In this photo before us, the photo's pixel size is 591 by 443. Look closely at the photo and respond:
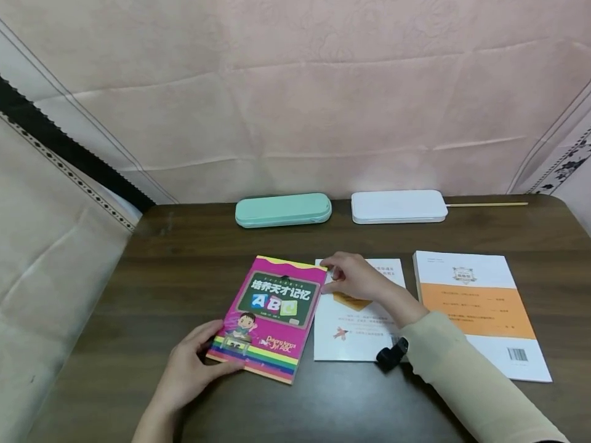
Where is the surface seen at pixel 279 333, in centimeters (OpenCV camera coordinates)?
(-2.7, 21.4, 50.4)

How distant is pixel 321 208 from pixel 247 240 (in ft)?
0.61

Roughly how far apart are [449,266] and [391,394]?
0.27 meters

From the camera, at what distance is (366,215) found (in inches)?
25.48

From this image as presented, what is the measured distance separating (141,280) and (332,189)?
0.46 metres

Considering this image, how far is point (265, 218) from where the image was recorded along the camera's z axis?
64.7cm

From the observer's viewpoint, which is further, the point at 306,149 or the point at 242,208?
the point at 242,208

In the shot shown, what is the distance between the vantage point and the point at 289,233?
664mm

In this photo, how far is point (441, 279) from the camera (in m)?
0.53

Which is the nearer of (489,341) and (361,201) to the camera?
(489,341)

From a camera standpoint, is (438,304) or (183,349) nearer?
(183,349)

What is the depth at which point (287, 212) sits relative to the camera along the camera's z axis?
25.27 inches

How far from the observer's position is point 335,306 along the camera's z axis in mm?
530

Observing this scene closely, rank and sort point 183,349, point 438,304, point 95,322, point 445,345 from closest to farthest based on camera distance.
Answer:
point 445,345, point 183,349, point 438,304, point 95,322

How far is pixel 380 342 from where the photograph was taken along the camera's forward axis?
0.48m

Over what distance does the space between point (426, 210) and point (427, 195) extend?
45 millimetres

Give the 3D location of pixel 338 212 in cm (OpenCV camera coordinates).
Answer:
(10.4, -2.4, 69.4)

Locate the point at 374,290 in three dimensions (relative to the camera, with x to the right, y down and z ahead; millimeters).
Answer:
(124, 121, 456)

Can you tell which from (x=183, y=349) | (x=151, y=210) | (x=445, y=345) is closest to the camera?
(x=445, y=345)

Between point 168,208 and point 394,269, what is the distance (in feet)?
1.91

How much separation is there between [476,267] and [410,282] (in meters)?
0.13

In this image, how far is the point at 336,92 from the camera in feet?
1.52

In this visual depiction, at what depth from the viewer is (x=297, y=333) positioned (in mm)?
499
